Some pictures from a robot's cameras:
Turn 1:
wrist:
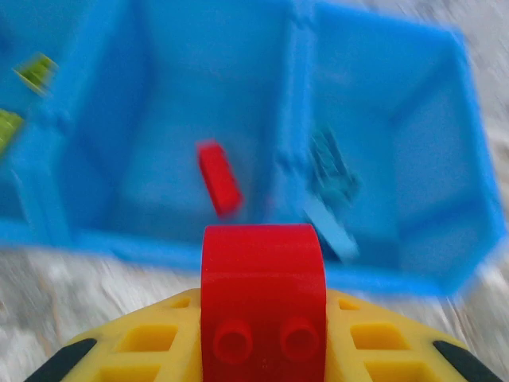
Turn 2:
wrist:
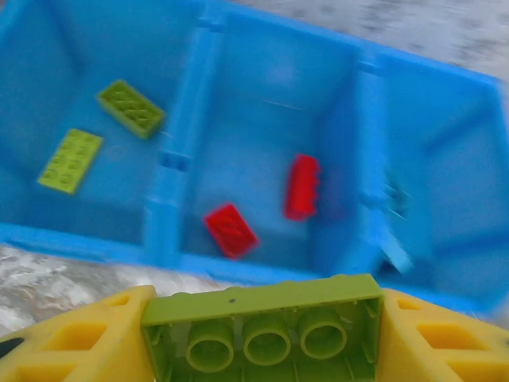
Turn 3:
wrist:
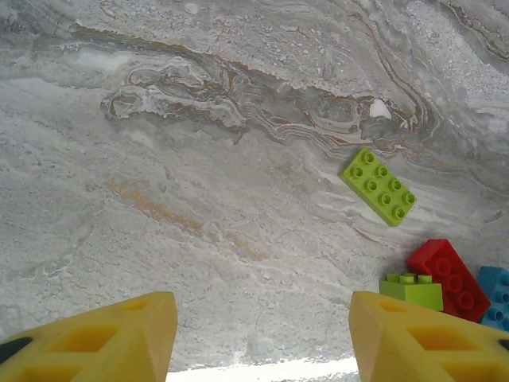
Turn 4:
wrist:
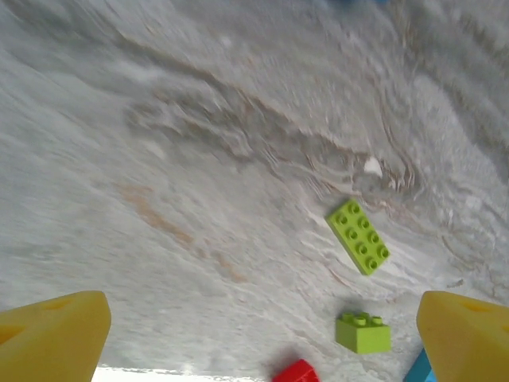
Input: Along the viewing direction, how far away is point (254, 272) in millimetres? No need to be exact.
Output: around 253 millimeters
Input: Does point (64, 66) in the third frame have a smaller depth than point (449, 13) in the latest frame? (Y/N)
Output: Y
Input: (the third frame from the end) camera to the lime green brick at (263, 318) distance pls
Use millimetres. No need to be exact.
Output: around 79 millimeters
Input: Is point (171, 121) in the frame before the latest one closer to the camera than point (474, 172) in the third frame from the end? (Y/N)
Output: Y
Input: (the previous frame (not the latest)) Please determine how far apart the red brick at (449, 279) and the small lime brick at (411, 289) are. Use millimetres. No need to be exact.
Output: around 45 millimeters
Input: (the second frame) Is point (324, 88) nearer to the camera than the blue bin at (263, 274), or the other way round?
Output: the blue bin at (263, 274)
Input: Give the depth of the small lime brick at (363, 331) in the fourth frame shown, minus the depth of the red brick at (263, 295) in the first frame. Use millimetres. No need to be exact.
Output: 172 millimeters
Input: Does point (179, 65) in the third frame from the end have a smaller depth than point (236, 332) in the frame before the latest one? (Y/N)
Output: N
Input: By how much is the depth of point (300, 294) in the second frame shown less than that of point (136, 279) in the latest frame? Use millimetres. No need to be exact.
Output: 145 millimeters
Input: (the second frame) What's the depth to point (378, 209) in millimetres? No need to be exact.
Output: around 239 millimeters
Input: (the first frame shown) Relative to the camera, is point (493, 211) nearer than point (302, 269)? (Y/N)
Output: N
